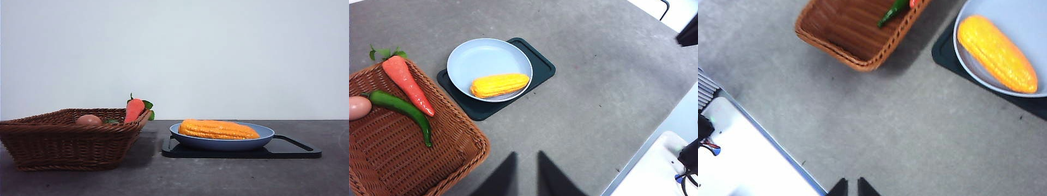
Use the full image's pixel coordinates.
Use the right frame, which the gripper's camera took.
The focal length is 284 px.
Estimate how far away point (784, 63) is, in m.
0.572
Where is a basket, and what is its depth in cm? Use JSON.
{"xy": [846, 24], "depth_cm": 53.8}
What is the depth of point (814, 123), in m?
0.498
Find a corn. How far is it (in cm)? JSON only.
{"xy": [998, 54], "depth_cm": 37.4}
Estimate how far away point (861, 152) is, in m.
0.447
